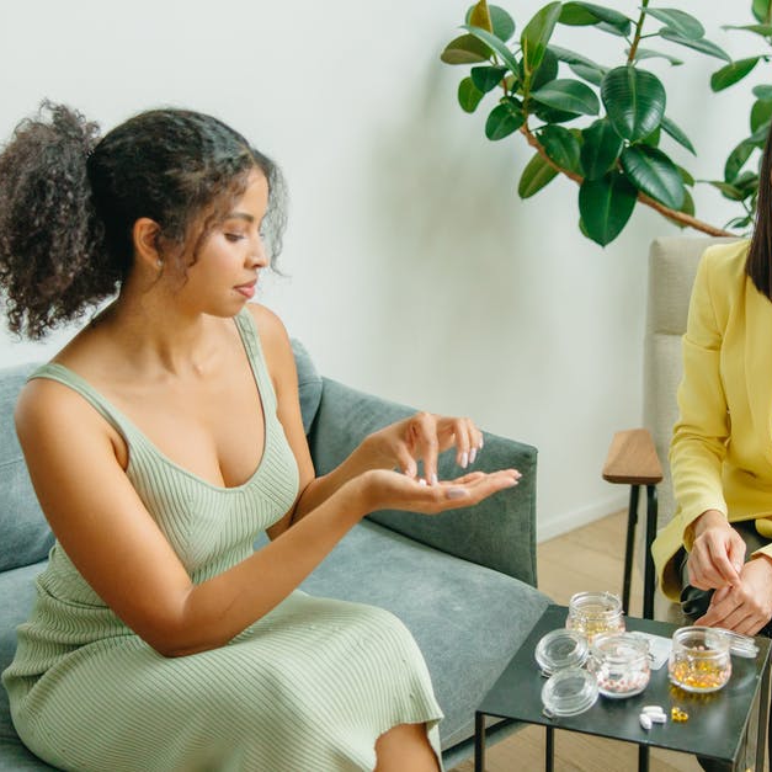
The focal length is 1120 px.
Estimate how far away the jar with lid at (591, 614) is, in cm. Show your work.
Opposite edges: (565, 625), (625, 625)
Physical size ~ 7.7 cm
Size in the image = 625 - 565 = 60 px
Depth = focal length * physical size / size in the image = 1120 * 7.7 / 60 = 143.7 cm
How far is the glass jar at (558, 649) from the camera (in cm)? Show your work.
Opposite edges: (534, 658), (587, 642)
Physical size ~ 6.9 cm
Size in the image = sqrt((587 - 534)**2 + (658 - 642)**2) = 55 px
Depth = focal length * physical size / size in the image = 1120 * 6.9 / 55 = 140.5 cm
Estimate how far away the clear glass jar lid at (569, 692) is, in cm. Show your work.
Opposite edges: (540, 692), (598, 692)
Physical size ~ 6.7 cm
Size in the image = 598 - 540 = 58 px
Depth = focal length * physical size / size in the image = 1120 * 6.7 / 58 = 129.4 cm
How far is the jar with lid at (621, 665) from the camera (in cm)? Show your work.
Opposite edges: (622, 632), (622, 699)
Physical size ~ 7.9 cm
Size in the image = 699 - 632 = 67 px
Depth = focal length * physical size / size in the image = 1120 * 7.9 / 67 = 132.1 cm
